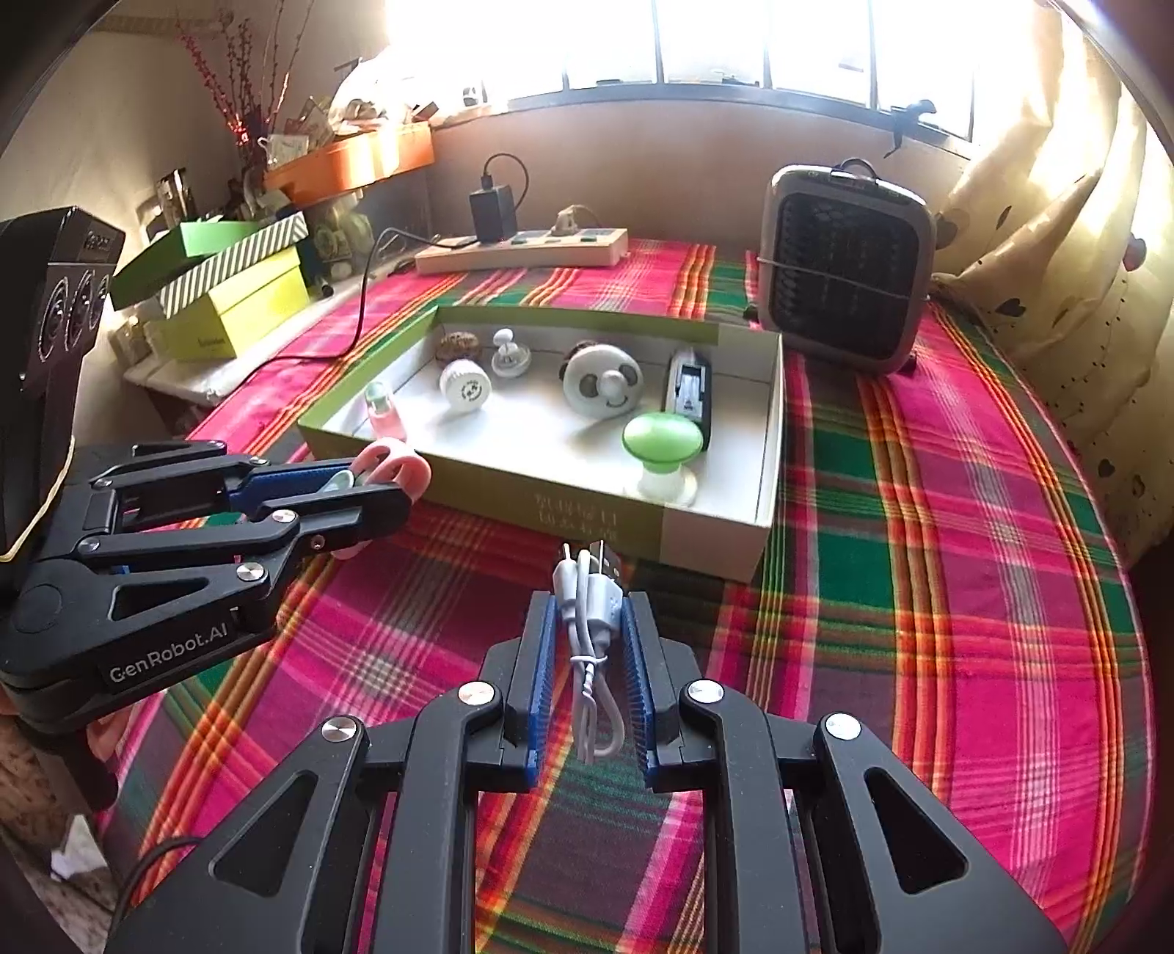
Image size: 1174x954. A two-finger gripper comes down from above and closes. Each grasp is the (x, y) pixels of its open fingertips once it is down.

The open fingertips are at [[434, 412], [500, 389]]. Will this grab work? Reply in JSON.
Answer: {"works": true}

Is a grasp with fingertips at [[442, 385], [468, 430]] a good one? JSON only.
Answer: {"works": true}

